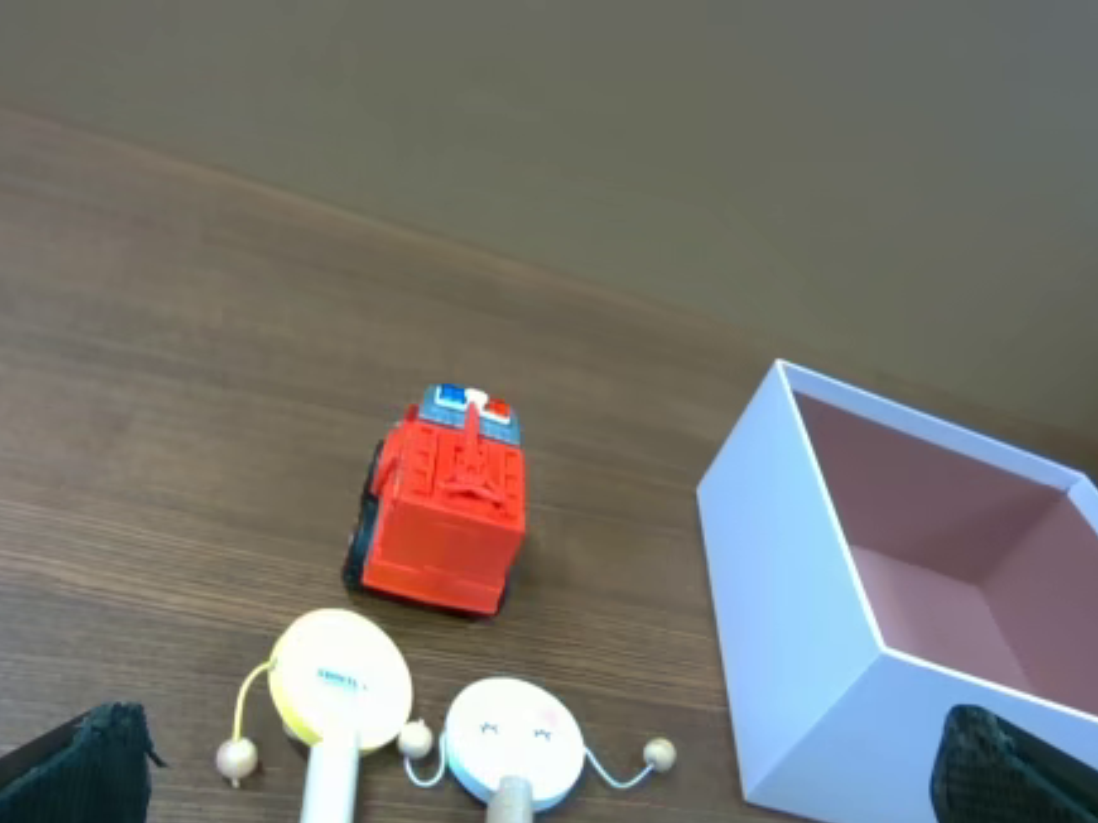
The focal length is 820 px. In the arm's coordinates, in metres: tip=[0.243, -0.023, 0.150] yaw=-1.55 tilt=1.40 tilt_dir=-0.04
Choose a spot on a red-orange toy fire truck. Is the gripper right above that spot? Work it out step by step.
Red-orange toy fire truck: at (435, 541)
Where the gripper would land: below the picture
Gap right in the picture ≈ 0.002 m
Gap up in the picture ≈ 0.151 m
Picture right, in the arm's axes = (cos(yaw), sin(yaw)) = (cos(-1.55), sin(-1.55)) = (0.021, -1.000)
Picture up, in the arm's axes = (-sin(yaw), cos(yaw)) = (1.000, 0.021)
Move = gap right · picture right + gap up · picture up = 0.002 · (0.021, -1.000) + 0.151 · (1.000, 0.021) = (0.151, 0.001) m
Goal = tip + move = (0.243, -0.023) + (0.151, 0.001) = (0.394, -0.022) m
Distance to move = √(0.151² + 0.001²) = 0.151 m
Lined up (within 0.02 m)? 0.151 ≥ 0.02, so no
